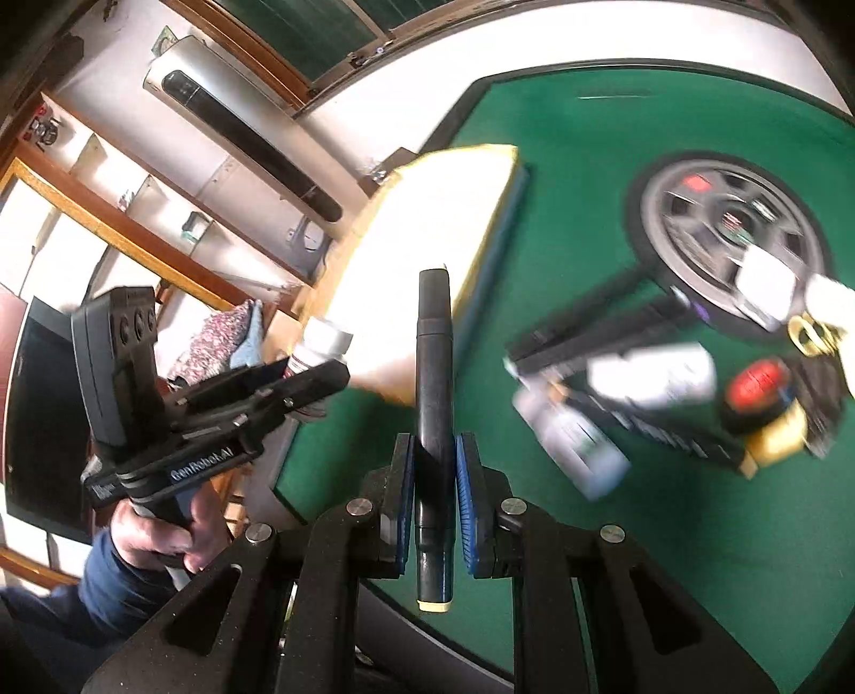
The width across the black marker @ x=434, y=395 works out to 13 millimetres.
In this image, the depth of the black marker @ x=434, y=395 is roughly 119 millimetres.
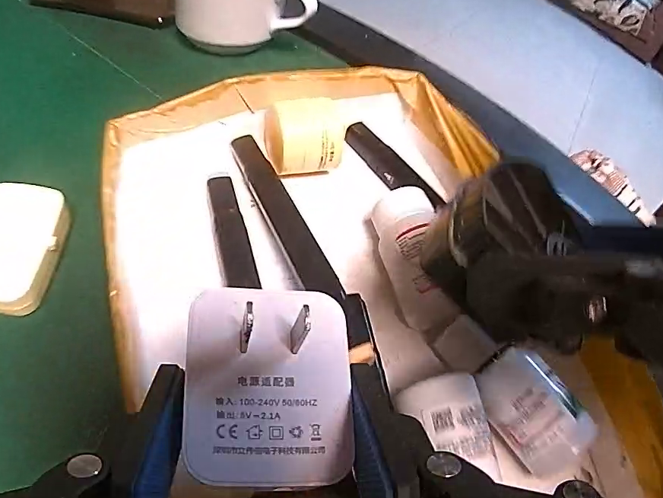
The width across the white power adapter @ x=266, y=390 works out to 39 millimetres.
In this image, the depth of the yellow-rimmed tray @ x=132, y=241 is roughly 221 millimetres.
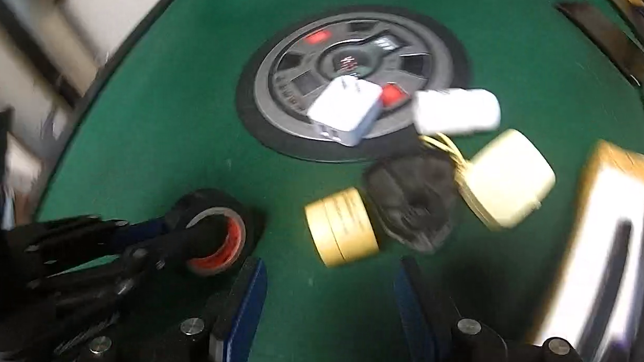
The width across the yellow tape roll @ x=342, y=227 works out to 34 millimetres.
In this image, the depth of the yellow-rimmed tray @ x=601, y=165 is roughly 166 millimetres.
